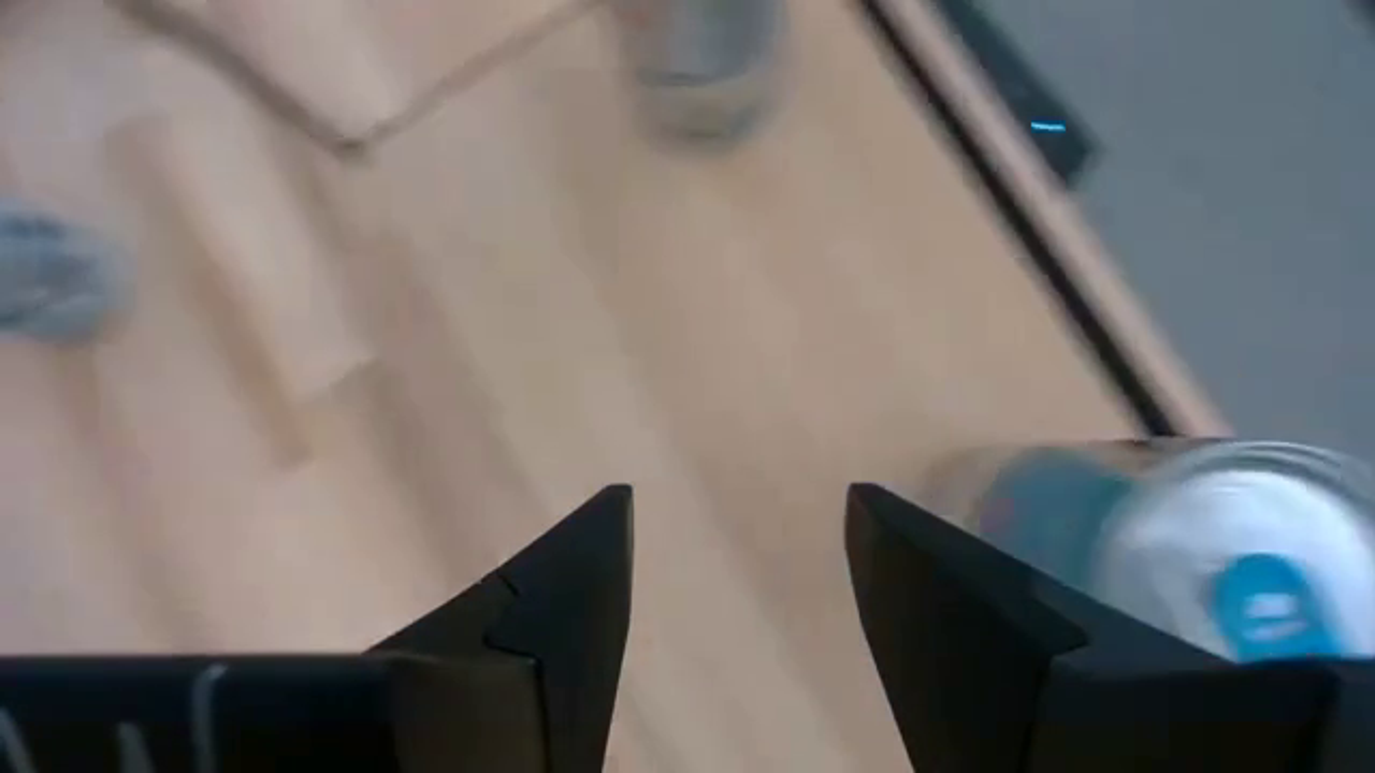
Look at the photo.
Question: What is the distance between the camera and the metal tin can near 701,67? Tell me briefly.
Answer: 0.204 m or so.

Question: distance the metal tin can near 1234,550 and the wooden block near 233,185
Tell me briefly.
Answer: I get 0.408 m.

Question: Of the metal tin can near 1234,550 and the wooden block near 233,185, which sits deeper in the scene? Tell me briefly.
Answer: The more distant is the wooden block.

